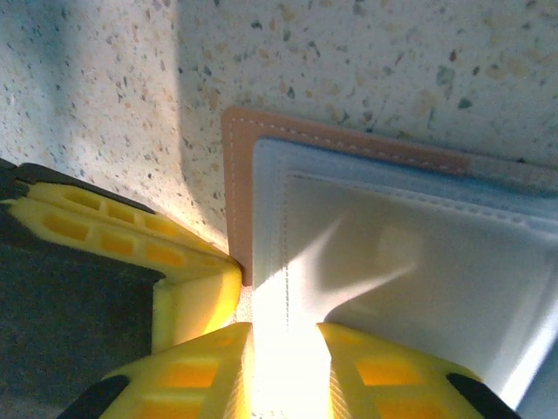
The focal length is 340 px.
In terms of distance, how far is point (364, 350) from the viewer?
73 millimetres

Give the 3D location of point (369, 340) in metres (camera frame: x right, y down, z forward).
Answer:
(0.020, 0.029, 0.078)

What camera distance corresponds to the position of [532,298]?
0.07 metres

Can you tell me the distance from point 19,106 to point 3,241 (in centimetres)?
12.6

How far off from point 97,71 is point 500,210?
0.12 m

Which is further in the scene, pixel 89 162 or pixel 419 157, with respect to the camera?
pixel 89 162

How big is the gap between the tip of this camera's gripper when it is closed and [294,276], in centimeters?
1.7

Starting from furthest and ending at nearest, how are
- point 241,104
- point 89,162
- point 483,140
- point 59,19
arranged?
point 89,162
point 59,19
point 241,104
point 483,140

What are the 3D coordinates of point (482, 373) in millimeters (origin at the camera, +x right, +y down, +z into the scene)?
(46, 36, 77)

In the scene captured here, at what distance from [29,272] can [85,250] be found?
1.1cm

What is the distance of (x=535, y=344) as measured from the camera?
2.71 inches

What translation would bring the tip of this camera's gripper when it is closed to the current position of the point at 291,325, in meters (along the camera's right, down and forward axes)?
(0.002, 0.000, 0.011)

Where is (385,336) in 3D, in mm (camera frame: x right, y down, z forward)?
(27, 32, 87)

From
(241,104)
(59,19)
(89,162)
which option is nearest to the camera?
(241,104)

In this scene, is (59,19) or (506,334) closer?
(506,334)

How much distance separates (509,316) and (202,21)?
0.320 feet

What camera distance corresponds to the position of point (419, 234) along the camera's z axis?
7.4 centimetres

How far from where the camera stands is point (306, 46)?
0.243 feet

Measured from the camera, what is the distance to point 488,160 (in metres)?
0.07

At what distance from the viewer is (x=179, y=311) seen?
0.260ft

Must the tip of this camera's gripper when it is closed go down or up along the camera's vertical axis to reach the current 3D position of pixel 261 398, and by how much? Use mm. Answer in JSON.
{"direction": "down", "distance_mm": 44}

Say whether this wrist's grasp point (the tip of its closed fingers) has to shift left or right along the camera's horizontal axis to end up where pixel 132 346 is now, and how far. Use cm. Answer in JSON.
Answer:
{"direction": "left", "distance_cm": 3.4}

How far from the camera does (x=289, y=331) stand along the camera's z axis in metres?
0.11

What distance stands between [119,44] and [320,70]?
0.07 meters

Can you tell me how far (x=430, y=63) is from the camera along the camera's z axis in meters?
0.06

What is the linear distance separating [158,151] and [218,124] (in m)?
0.03

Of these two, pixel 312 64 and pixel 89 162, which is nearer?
pixel 312 64
